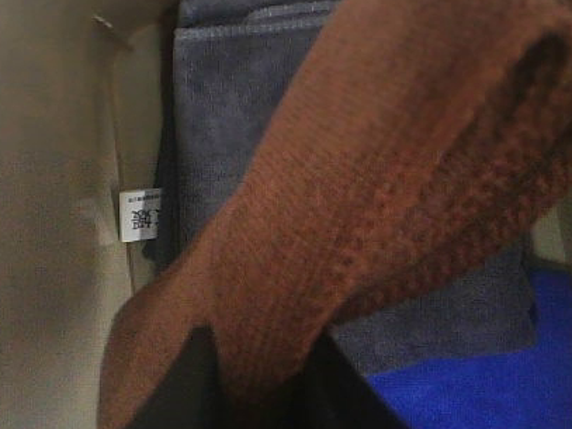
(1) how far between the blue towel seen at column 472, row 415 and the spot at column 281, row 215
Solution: It comes to 24.9 cm.
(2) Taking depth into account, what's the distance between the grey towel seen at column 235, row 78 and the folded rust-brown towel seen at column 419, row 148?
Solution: Just about 23.6 cm.
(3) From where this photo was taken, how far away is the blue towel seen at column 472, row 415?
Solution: About 31.8 cm.
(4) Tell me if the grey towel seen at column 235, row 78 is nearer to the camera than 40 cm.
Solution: Yes.
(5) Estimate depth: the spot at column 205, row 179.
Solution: Depth: 32.2 cm.
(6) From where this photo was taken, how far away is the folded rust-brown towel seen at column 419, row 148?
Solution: The camera is 9.3 cm from the folded rust-brown towel seen at column 419, row 148.
